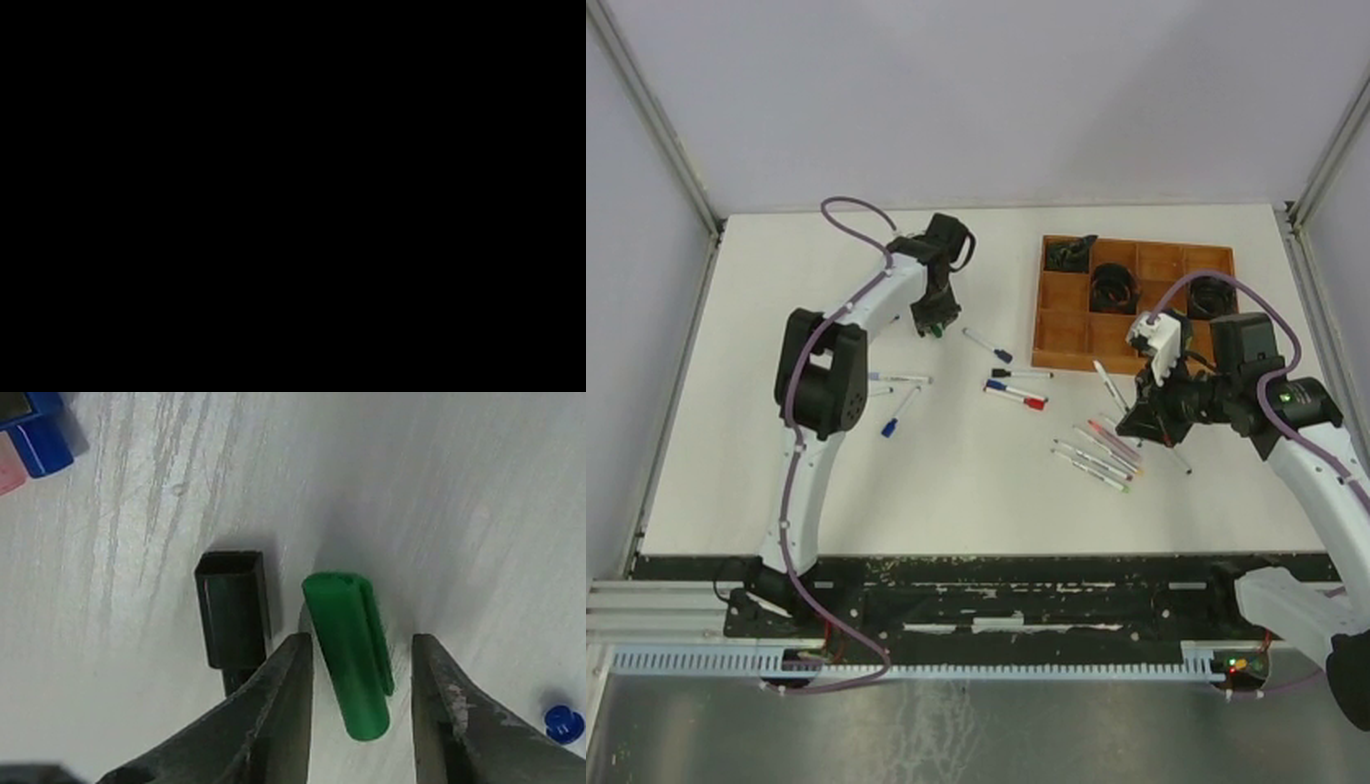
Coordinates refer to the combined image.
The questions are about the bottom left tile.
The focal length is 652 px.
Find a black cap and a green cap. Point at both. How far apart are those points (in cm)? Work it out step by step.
Black cap: at (235, 606), depth ~ 13.5 cm
Green cap: at (347, 649), depth ~ 14.3 cm
Offset across the image ~ 2.5 cm
Depth offset = 14.3 - 13.5 = 0.8 cm
Distance = sqrt(offset across the image**2 + depth offset**2) = sqrt(2.5**2 + 0.8**2) = 2.6 cm
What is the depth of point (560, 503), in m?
0.14
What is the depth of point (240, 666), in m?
0.14
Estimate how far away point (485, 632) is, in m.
0.15
